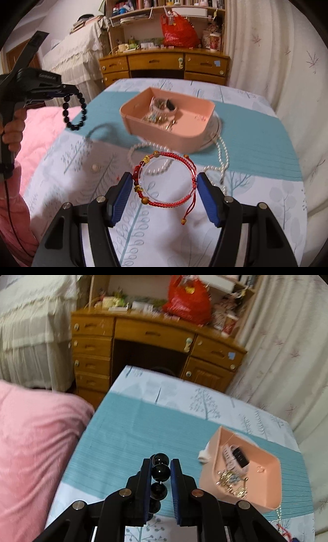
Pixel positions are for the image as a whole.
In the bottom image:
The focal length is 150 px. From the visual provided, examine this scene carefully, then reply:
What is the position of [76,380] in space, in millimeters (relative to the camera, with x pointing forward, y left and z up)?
(1115, 726, 250)

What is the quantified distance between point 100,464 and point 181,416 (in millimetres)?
200

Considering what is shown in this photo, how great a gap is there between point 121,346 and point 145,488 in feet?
3.647

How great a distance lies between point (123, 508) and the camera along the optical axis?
6.0cm

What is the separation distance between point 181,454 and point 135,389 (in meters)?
0.196

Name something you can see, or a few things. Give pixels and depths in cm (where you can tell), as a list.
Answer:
- pink blanket (10,450)
- wooden desk (154,334): 84.6 cm
- black bead bracelet (159,472)

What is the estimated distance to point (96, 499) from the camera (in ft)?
0.585

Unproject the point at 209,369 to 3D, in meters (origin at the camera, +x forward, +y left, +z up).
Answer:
(0.958, -0.300, 0.264)

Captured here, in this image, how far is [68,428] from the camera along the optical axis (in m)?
0.416

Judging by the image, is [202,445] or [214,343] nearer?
[202,445]

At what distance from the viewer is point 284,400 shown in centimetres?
55.6

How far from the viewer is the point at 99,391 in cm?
118.0

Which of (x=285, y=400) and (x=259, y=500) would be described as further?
(x=285, y=400)

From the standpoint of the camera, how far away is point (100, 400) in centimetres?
124.3

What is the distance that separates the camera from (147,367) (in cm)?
135.2

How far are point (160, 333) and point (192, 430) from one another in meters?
0.722

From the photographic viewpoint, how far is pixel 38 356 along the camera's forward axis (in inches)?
32.40

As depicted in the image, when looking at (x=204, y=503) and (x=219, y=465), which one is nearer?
(x=204, y=503)
